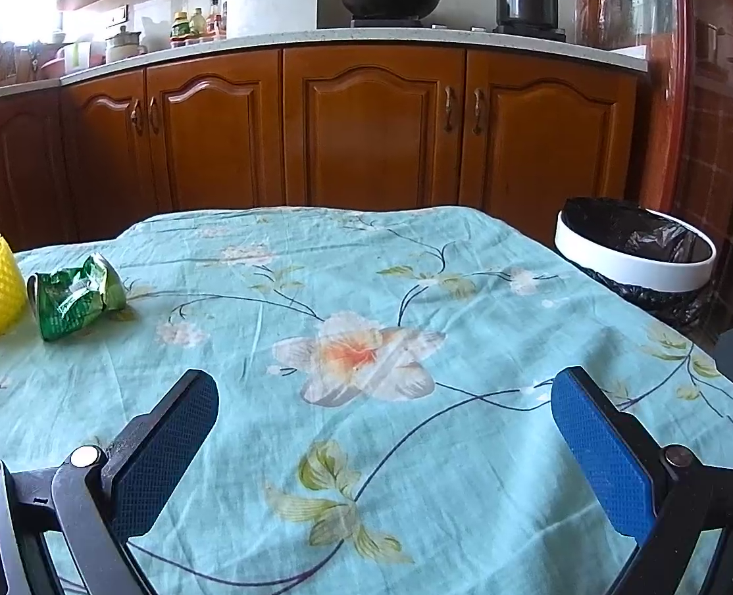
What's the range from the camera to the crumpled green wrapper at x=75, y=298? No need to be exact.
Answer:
~10 inches.
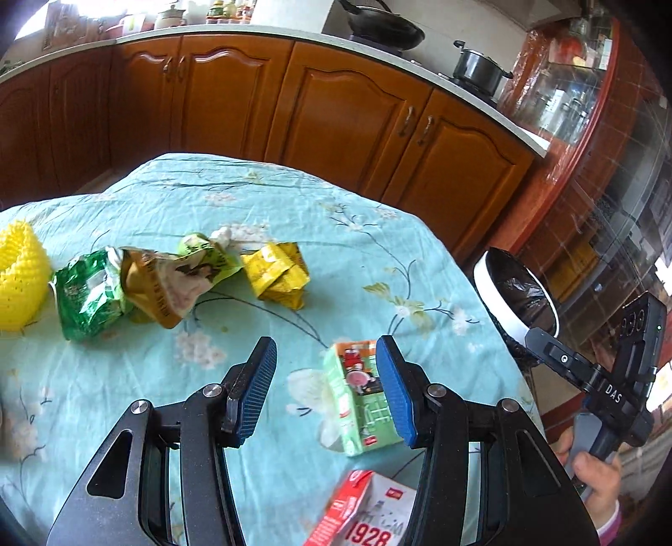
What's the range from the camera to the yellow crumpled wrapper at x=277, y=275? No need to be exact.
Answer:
~8 inches.
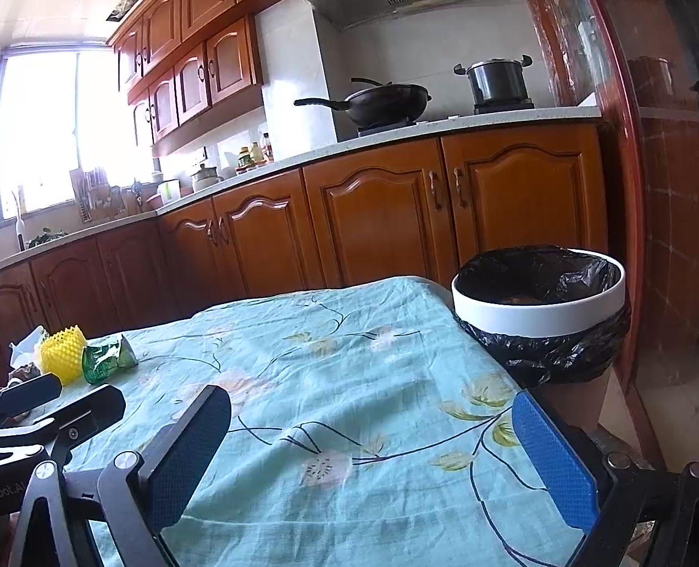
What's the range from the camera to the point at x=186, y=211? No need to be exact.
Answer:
~54 inches.
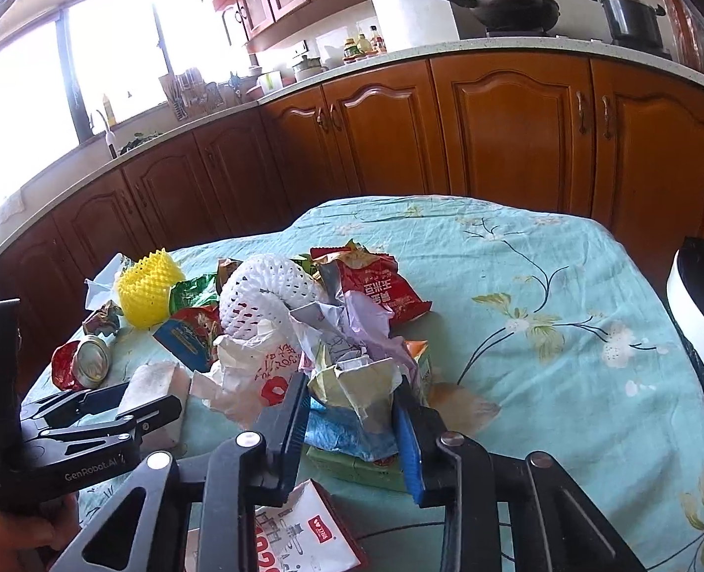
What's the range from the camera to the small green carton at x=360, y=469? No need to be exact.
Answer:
~5 inches.
